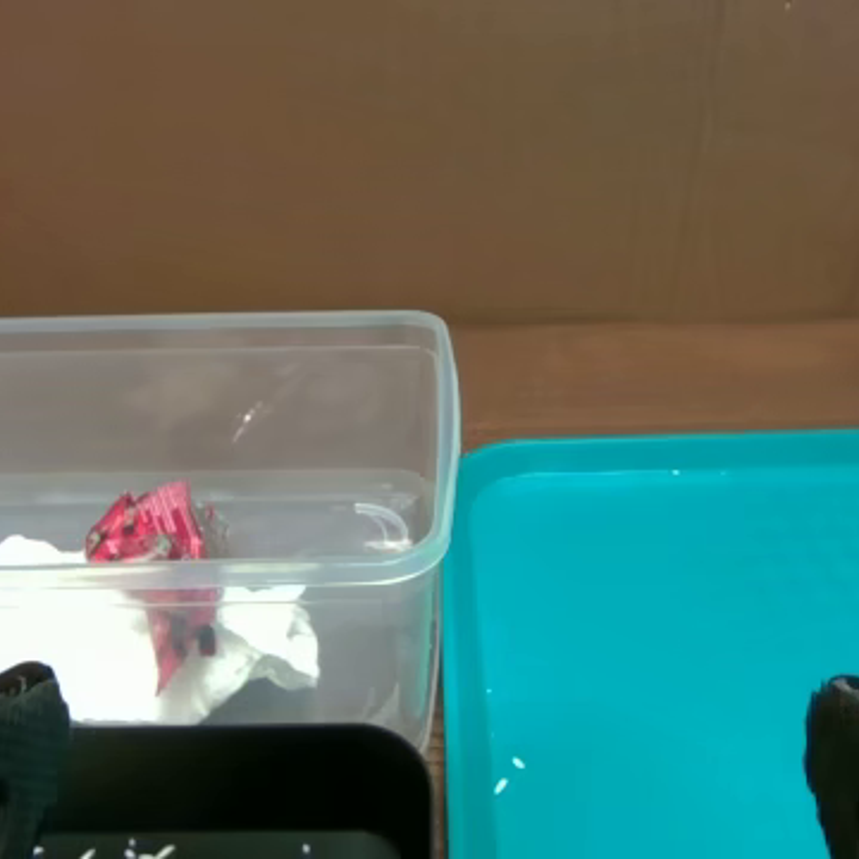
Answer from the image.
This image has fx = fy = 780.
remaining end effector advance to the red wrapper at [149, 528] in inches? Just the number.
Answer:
7.7
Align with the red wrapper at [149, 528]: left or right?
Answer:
left
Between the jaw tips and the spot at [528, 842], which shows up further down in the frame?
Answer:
the spot at [528, 842]
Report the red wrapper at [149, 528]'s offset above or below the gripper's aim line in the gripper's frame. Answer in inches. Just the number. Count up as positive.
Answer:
-4.0
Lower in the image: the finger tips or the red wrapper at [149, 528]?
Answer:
the finger tips
